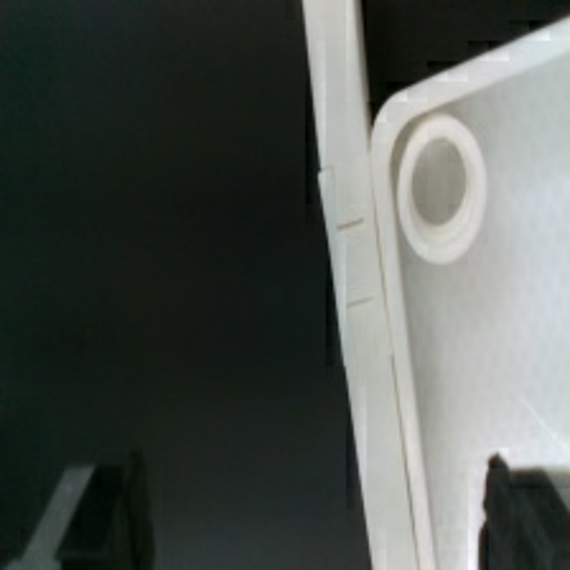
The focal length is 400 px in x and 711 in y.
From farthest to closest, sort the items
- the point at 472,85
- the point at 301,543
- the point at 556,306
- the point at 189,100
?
1. the point at 301,543
2. the point at 189,100
3. the point at 556,306
4. the point at 472,85

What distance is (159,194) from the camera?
0.762 feet

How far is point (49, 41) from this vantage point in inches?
9.38

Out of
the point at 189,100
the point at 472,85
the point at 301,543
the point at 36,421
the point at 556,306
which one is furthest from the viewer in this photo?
the point at 36,421

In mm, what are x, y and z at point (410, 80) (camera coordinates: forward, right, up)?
(185, 56, 52)

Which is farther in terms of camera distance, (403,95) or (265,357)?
(265,357)

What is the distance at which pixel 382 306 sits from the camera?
17.6 cm

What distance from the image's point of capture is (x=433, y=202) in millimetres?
187

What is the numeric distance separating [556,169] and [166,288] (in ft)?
0.661

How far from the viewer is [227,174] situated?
218 millimetres

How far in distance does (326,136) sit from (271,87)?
46 millimetres

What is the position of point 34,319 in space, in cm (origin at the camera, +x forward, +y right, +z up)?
(27.3, -17.2, -1.5)

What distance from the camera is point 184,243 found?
23.2 cm

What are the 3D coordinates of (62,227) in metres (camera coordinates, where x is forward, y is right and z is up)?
(0.255, -0.143, 0.019)

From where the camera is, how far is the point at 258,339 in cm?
22.8

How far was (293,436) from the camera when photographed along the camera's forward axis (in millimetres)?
231

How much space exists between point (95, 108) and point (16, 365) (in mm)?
129

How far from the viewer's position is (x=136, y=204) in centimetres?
23.7

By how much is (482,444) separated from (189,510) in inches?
6.87

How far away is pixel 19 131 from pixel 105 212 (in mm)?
67

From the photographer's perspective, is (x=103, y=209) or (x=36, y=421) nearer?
(x=103, y=209)

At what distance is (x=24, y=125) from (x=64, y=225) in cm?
4.3

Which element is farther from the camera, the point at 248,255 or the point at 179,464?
the point at 179,464
